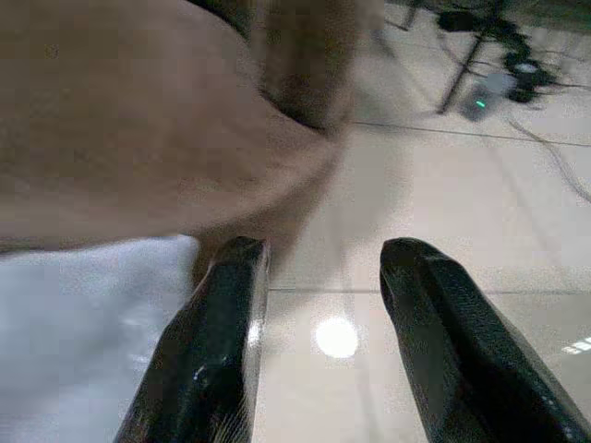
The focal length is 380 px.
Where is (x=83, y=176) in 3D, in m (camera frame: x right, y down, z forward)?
(-0.204, -0.040, 0.360)

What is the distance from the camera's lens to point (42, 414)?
1.089 feet

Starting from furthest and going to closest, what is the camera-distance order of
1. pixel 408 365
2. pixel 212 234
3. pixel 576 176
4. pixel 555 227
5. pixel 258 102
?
pixel 576 176, pixel 555 227, pixel 258 102, pixel 212 234, pixel 408 365

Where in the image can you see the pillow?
(83, 314)

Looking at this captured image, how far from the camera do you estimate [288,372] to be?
2.164 feet

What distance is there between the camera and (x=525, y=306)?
822 millimetres

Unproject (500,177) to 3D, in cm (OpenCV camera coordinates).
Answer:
(58.5, -11.4, 105.5)

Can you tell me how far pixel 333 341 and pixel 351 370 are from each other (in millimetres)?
59

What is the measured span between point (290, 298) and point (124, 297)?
0.457 m

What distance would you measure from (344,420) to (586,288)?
67.7cm

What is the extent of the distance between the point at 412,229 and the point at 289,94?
550mm

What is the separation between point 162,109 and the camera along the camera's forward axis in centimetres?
41.6

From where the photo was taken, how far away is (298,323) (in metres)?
0.718

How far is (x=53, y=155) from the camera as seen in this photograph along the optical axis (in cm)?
35.9

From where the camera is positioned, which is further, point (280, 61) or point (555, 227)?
point (555, 227)

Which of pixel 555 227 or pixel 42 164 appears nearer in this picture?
pixel 42 164

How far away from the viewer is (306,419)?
0.618m

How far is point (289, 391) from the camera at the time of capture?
25.18 inches
